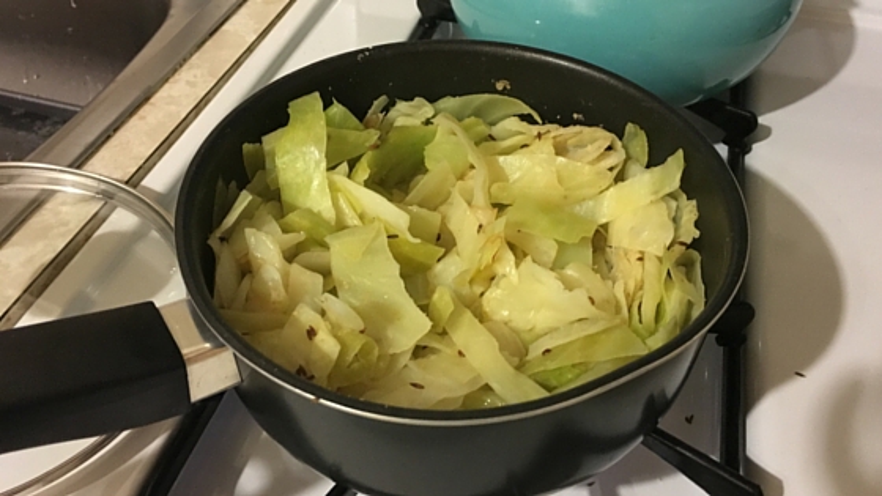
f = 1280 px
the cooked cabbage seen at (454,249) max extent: 17 cm
